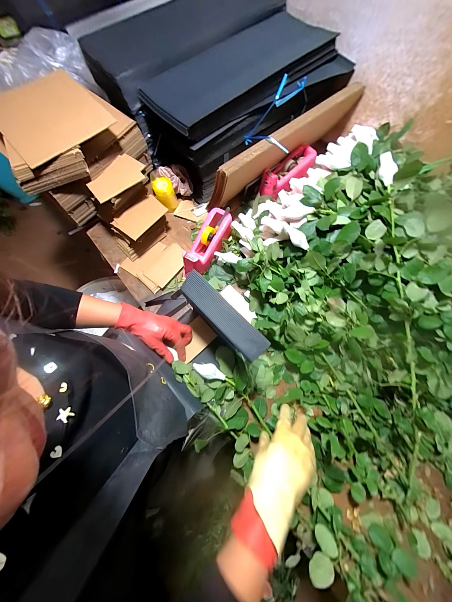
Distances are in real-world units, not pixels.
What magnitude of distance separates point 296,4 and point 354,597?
151.1 cm

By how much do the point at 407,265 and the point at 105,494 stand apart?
639 millimetres

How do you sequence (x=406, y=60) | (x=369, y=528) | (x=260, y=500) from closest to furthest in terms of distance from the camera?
(x=260, y=500) < (x=369, y=528) < (x=406, y=60)

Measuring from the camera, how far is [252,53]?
2.114 ft

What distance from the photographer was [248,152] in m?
0.562

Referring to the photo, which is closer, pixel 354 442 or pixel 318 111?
pixel 354 442

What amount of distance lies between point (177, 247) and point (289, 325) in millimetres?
428

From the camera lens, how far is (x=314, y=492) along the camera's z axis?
46.8cm

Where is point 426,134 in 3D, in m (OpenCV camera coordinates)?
(0.569, -0.475, 0.612)

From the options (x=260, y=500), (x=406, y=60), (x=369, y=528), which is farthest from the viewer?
(x=406, y=60)

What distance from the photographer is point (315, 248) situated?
0.528 metres

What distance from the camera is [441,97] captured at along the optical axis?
547 millimetres

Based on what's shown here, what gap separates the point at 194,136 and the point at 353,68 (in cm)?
52.9

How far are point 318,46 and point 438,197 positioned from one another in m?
0.558

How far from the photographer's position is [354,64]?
627 mm

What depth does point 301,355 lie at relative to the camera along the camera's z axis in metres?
0.524

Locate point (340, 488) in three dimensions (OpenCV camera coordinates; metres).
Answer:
(0.257, 0.422, 0.484)

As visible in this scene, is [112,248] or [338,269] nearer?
[338,269]

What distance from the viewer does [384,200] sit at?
0.485 meters

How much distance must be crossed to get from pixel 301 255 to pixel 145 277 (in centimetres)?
45.9

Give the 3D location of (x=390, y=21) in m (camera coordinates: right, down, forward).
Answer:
(0.411, -0.701, 0.538)

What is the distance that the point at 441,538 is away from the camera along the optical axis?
0.454 metres
